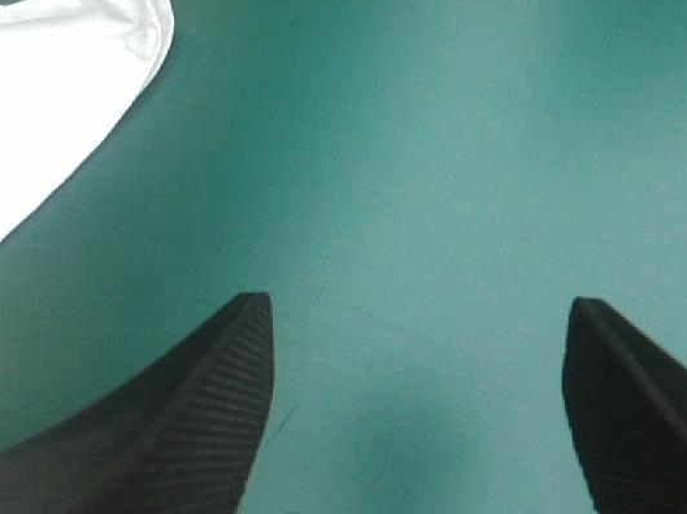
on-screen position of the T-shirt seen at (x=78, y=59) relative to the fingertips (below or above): above
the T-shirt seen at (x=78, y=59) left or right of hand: left
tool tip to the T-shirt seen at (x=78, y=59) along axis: 0.291 m
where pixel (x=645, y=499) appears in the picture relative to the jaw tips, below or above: below
